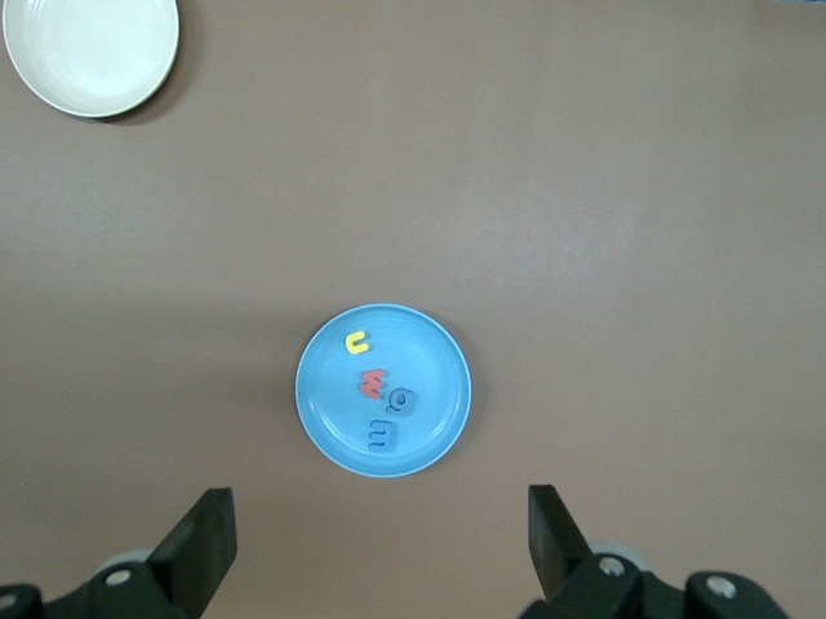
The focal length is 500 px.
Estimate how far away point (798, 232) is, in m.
0.547
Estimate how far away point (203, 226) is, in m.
0.580
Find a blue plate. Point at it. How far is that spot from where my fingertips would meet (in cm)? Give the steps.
Where the fingertips would meet: at (382, 493), depth ≈ 16.4 cm
Blue plate: at (382, 381), depth ≈ 57.7 cm
Ahead = object depth - fingertip depth = 57.7 - 16.4 = 41.3 cm
Right of the fingertips ≈ -2.7 cm
Down from the fingertips ≈ 2.0 cm
Straight-line distance = √(ahead² + right² + down²) = √(41.3² + (-2.7)² + 2.0²) = 41.4 cm
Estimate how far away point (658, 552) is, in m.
0.578
